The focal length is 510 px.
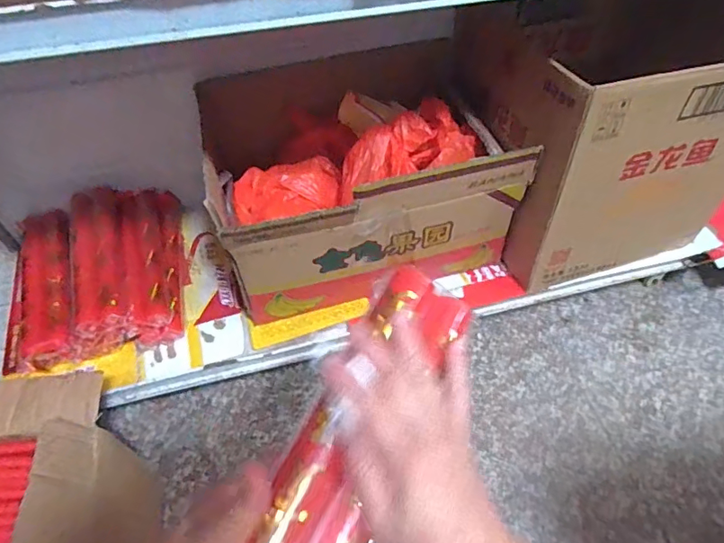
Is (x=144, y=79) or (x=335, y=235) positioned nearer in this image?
(x=335, y=235)

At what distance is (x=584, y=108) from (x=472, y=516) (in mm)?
477

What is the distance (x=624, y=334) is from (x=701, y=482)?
25.4cm

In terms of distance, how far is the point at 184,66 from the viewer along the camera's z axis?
0.86 m

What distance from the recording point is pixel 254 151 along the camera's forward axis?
0.77 metres

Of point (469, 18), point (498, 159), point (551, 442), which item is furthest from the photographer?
point (551, 442)

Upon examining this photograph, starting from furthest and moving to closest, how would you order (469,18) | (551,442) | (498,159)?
(551,442)
(469,18)
(498,159)

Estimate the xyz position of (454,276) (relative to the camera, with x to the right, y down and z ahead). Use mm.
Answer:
(153, 8, 837)

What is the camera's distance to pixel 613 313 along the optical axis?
0.94 m

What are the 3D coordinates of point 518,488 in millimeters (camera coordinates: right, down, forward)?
(238, 330, 780)

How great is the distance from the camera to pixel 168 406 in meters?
0.87

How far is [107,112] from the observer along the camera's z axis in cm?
88.9

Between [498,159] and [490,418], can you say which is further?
[490,418]

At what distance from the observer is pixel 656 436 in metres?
0.81

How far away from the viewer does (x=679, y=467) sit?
787 millimetres

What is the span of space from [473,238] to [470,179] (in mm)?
126

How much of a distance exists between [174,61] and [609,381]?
0.92 m

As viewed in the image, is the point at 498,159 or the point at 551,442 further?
the point at 551,442

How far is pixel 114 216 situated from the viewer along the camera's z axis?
0.87 m

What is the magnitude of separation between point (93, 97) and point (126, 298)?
1.191 feet

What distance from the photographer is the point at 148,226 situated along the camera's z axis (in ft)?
2.90

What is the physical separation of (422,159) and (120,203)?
1.793ft

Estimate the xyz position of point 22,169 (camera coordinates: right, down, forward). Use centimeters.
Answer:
(-59.6, -18.0, 88.5)
